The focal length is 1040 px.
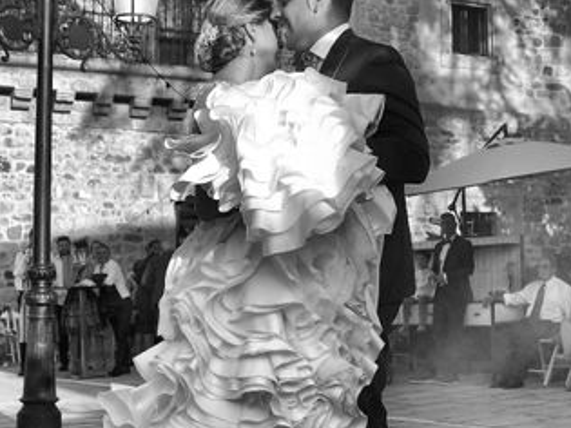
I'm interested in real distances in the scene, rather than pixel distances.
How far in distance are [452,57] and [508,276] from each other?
19.5 ft

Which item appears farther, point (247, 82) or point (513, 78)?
point (513, 78)

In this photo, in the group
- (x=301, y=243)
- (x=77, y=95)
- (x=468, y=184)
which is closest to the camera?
(x=301, y=243)

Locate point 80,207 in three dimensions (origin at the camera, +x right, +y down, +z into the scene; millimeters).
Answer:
(-3067, -94, 15577)

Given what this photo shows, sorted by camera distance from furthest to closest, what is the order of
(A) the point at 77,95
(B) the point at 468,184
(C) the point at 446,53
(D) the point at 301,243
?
(C) the point at 446,53 > (A) the point at 77,95 > (B) the point at 468,184 > (D) the point at 301,243

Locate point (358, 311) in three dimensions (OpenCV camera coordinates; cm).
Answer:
(20, 27, 287)

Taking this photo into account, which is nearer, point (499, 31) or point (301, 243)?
point (301, 243)

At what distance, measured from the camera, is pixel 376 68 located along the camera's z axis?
9.64ft

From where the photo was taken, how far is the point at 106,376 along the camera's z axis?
1217cm

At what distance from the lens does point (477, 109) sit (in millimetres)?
18745

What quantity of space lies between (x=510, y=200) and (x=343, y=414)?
16.4m

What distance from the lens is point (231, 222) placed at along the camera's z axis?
2974 millimetres

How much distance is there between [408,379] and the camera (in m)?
11.4

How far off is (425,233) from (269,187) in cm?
1542

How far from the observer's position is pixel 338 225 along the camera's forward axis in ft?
9.11

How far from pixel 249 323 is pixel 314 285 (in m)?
0.20

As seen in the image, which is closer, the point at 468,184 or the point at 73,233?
the point at 468,184

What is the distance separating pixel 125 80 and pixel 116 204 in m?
1.86

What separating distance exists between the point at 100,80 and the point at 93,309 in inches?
163

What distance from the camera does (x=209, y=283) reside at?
2.89 meters

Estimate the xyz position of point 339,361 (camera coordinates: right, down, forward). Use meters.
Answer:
(0.14, 0.39, 2.78)

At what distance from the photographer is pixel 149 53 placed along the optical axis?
53.4 feet

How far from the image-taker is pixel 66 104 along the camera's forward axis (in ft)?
50.8
